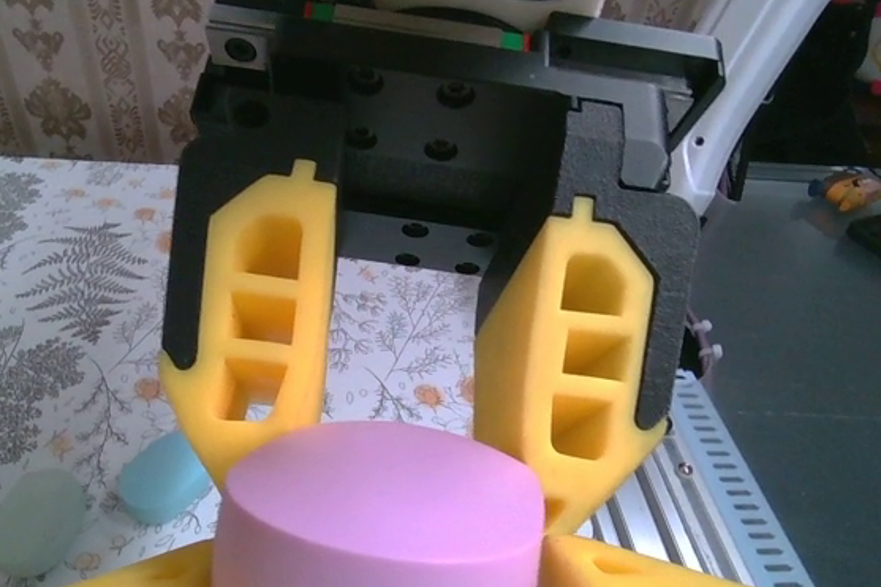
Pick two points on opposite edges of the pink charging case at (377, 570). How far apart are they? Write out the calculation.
Real size: about 3.6 cm
Edges: (212, 570), (536, 570)
Size in the image = 536 - 212 = 324 px
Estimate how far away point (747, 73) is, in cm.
34.8
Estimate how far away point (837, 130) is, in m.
0.886
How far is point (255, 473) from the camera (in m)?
0.073
